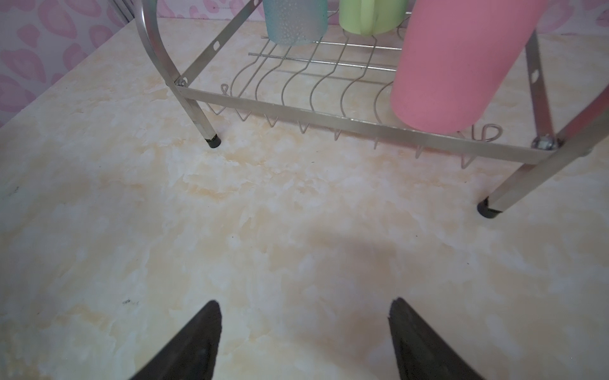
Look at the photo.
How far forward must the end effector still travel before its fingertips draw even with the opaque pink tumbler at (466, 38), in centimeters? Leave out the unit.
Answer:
8.6
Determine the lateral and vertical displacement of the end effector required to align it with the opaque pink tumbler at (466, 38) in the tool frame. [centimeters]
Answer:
9.7 to the right; 10.6 up
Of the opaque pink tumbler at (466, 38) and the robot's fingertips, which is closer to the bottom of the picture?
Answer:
the robot's fingertips
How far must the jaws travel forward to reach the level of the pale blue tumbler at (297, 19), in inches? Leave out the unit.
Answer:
9.3
